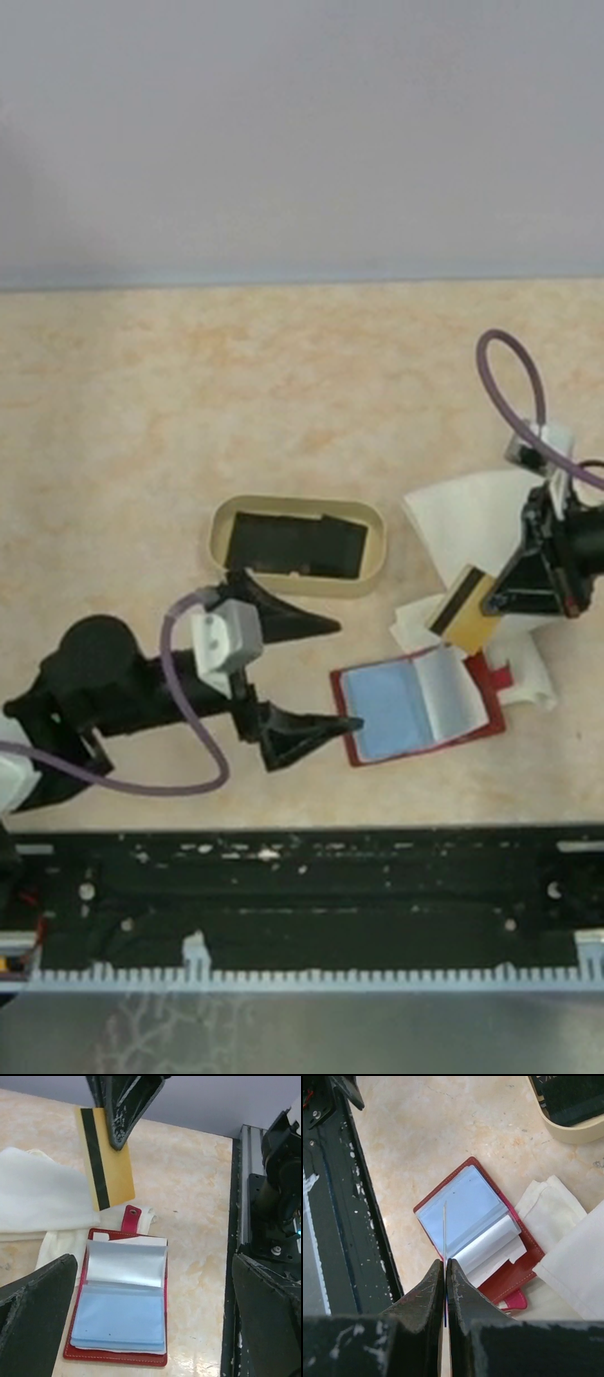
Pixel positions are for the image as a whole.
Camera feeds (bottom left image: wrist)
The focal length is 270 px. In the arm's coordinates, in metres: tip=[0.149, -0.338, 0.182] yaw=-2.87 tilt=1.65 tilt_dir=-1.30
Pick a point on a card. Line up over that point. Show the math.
Card: pixel (109, 1170)
Where the gripper would land: (145, 1363)
Offset right in the image ≈ -0.037 m
Offset up in the image ≈ 0.115 m
Image right, in the arm's axes = (cos(yaw), sin(yaw)) = (cos(-2.87), sin(-2.87)) = (-0.963, -0.268)
Image up, in the arm's axes = (-sin(yaw), cos(yaw)) = (0.268, -0.963)
Move = offset right * image right + offset up * image up = -0.037 * (-0.963, -0.268) + 0.115 * (0.268, -0.963) = (0.066, -0.101) m
Goal = tip + move = (0.149, -0.338) + (0.066, -0.101) = (0.215, -0.439) m
Length of the move = sqrt(0.066^2 + (-0.101)^2) = 0.121 m
Already lined up (within 0.02 m)? 0.121 >= 0.02, so no
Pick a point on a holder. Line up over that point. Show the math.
Holder: pixel (118, 1308)
Where the gripper would land: (145, 1363)
Offset right in the image ≈ -0.031 m
Offset up in the image ≈ 0.053 m
Image right, in the arm's axes = (cos(yaw), sin(yaw)) = (cos(-2.87), sin(-2.87)) = (-0.963, -0.268)
Image up, in the arm's axes = (-sin(yaw), cos(yaw)) = (0.268, -0.963)
Move = offset right * image right + offset up * image up = -0.031 * (-0.963, -0.268) + 0.053 * (0.268, -0.963) = (0.044, -0.043) m
Goal = tip + move = (0.149, -0.338) + (0.044, -0.043) = (0.193, -0.381) m
Length of the move = sqrt(0.044^2 + (-0.043)^2) = 0.062 m
Already lined up (within 0.02 m)? 0.062 >= 0.02, so no
